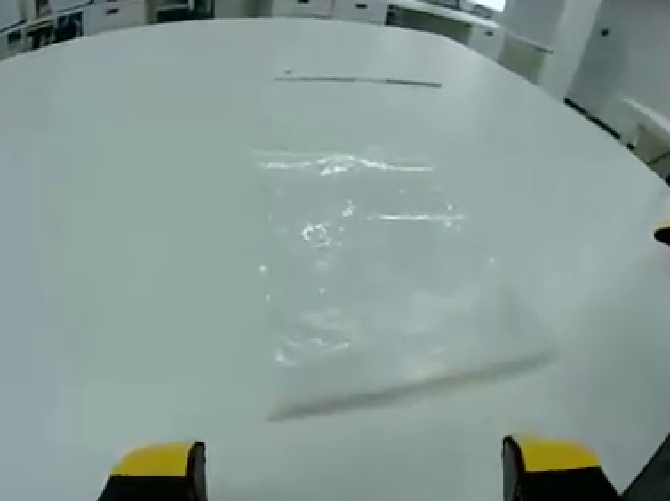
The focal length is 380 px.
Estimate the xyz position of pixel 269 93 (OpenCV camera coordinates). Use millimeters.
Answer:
(-90, -214, 479)

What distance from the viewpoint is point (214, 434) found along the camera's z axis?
158mm

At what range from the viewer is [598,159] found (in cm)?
54.8

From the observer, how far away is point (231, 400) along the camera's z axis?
0.173 metres

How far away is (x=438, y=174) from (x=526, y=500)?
13.41 inches

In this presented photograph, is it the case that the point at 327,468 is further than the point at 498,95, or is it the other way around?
the point at 498,95

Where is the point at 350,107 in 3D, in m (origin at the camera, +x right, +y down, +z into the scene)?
(0.020, -0.188, 0.472)

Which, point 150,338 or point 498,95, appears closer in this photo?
point 150,338

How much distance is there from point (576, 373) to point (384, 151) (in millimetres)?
281

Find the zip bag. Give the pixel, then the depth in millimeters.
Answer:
[386, 281], 248 millimeters

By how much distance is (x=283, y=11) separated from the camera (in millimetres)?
1953

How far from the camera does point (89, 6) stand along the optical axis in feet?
4.497

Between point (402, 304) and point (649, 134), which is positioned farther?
point (649, 134)

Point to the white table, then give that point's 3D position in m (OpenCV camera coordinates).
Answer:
(39, 254), at (-0.223, -0.001, 0.221)

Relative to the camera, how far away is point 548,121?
63.4 centimetres

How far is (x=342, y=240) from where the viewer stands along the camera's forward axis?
272mm

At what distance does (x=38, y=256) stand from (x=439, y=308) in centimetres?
29.4

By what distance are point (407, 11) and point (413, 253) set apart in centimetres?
299.7

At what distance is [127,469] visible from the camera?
79 millimetres
